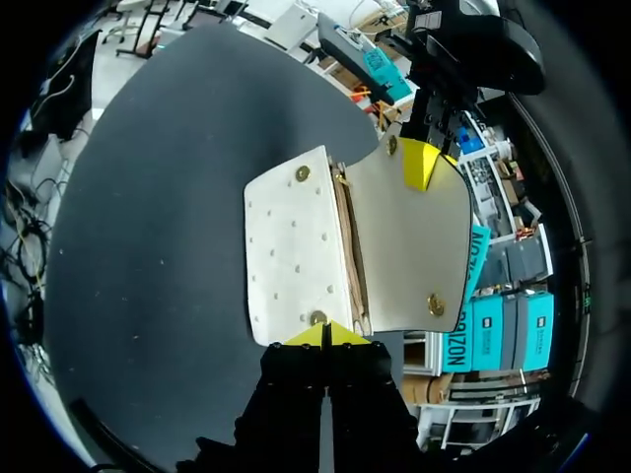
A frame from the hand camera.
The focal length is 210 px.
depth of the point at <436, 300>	14.2 cm
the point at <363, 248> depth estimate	20.6 cm
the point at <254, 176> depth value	28.2 cm
